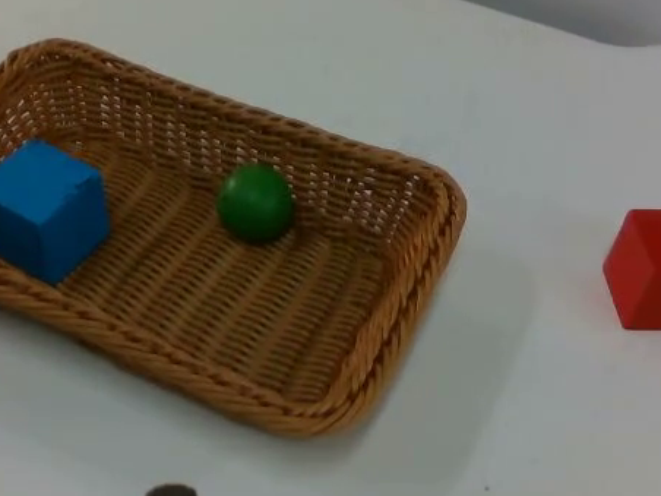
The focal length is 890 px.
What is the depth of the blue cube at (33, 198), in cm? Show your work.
True size ~ 6.8 cm
Opposite edges: (0, 163), (86, 255)
Size in the image = sqrt((86 - 0)**2 + (255 - 163)**2) = 126 px
Depth = focal length * true size / size in the image = 890 * 6.8 / 126 = 48.0 cm
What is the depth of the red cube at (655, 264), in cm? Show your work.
True size ~ 6.6 cm
Opposite edges: (655, 209), (655, 328)
Size in the image = 328 - 209 = 119 px
Depth = focal length * true size / size in the image = 890 * 6.6 / 119 = 49.4 cm
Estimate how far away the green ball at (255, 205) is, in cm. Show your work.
True size ~ 4.5 cm
Opposite edges: (255, 164), (255, 242)
Size in the image = 242 - 164 = 78 px
Depth = focal length * true size / size in the image = 890 * 4.5 / 78 = 51.3 cm
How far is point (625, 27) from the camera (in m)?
0.722
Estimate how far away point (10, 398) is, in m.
0.463
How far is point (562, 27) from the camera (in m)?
0.746
